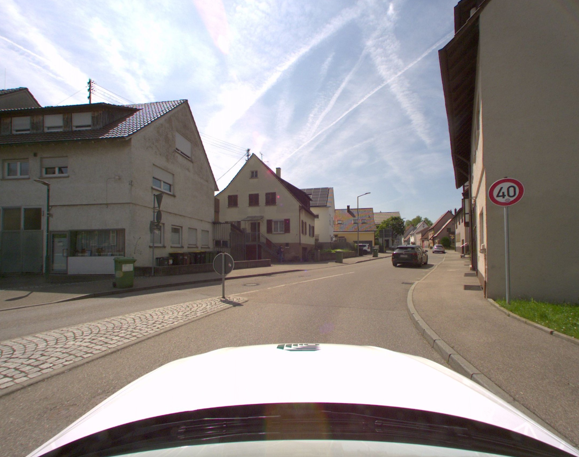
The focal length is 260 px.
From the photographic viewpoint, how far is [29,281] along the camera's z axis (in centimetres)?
1020

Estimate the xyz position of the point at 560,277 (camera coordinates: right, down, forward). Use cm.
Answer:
(586, 105, 546)

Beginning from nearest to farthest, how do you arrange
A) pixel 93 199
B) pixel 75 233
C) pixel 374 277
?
pixel 374 277 < pixel 93 199 < pixel 75 233

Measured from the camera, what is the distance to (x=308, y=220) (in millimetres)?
29229

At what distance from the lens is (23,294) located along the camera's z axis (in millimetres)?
7908

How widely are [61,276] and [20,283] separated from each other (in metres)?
1.93

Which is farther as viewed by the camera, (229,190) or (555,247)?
(229,190)

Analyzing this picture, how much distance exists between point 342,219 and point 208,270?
38.8m

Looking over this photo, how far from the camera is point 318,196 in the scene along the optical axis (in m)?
38.2

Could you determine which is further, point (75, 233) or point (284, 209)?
point (284, 209)

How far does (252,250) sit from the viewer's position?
2439 centimetres

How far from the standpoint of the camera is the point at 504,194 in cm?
555

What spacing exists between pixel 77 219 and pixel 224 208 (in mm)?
14505

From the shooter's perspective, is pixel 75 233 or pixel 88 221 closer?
pixel 88 221

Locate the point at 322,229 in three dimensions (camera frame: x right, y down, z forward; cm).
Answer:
(457, 16, 3590)

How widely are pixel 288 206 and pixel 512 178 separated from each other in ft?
65.9

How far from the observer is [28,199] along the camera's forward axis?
43.1 ft

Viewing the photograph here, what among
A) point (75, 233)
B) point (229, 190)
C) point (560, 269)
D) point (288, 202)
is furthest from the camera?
point (229, 190)

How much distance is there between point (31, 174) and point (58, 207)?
211cm

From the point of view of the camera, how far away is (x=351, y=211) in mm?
50958

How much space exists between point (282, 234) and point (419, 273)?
1390cm

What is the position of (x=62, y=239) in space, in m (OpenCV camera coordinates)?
(-11.08, 0.57, 12.88)

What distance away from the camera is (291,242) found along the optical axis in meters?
24.6
